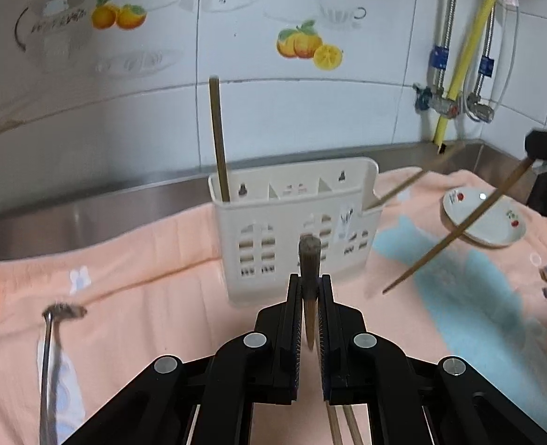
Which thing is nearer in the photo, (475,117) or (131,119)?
(131,119)

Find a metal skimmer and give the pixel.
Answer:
[47,384]

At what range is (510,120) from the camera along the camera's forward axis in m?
0.473

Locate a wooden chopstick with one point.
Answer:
(309,252)

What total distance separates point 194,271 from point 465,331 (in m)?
0.359

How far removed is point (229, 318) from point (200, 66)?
29.1cm

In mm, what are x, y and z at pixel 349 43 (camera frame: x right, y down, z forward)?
(100, -249, 338)

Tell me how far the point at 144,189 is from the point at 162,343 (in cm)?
18.0

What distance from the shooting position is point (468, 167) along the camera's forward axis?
1.873ft

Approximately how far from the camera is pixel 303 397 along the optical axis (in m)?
0.239

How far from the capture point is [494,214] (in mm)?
463

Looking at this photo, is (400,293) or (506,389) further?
(400,293)

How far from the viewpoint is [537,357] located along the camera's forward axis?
0.225m

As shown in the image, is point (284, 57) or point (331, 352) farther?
point (284, 57)

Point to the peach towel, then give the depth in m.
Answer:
(158, 310), 0.315 m

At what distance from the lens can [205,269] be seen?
0.374 metres

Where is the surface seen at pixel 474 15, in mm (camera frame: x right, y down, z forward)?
(383, -412, 354)

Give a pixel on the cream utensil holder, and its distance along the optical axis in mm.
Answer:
(299, 216), 276 mm

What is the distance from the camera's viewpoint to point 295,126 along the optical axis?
1.278 ft

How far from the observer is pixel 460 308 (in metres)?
0.316

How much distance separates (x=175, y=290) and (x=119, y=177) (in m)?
0.160

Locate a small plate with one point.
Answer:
[484,222]
